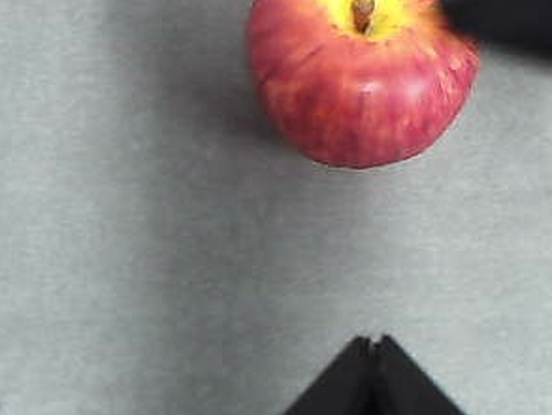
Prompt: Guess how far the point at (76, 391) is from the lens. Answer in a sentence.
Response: The point at (76, 391) sits about 284 mm away.

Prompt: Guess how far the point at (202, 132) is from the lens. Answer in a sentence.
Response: The point at (202, 132) sits about 304 mm away.

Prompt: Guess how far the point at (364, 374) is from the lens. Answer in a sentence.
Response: The point at (364, 374) sits about 115 mm away.

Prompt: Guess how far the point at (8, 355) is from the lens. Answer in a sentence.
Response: The point at (8, 355) sits about 285 mm away.

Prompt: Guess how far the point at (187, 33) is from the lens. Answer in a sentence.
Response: The point at (187, 33) sits about 311 mm away.

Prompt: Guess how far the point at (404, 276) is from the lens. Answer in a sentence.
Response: The point at (404, 276) sits about 302 mm away.

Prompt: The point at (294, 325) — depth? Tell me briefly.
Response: About 295 mm.

